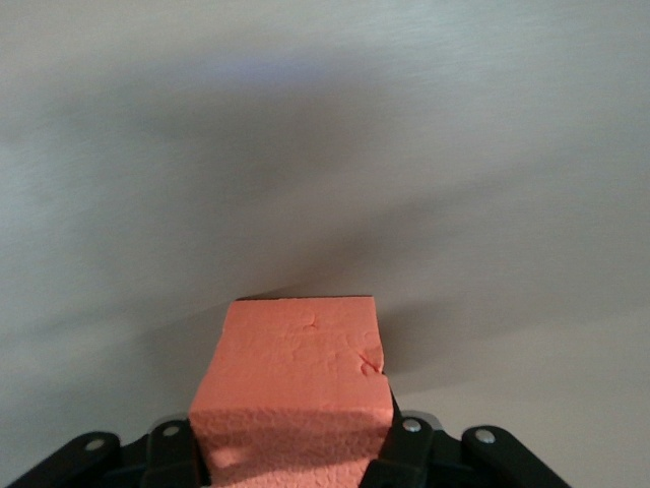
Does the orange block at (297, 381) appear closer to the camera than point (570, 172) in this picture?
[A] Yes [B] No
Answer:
[A]
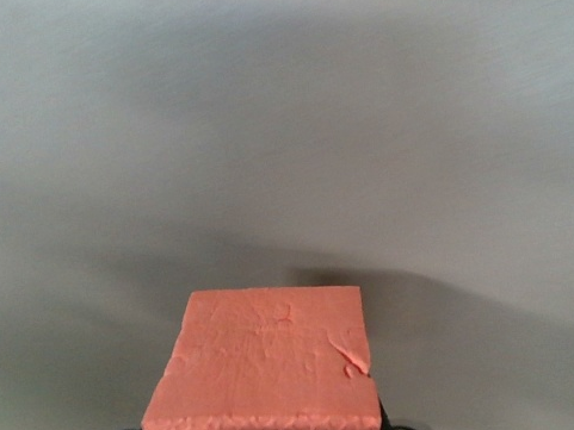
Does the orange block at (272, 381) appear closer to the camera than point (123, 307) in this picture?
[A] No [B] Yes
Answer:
[B]
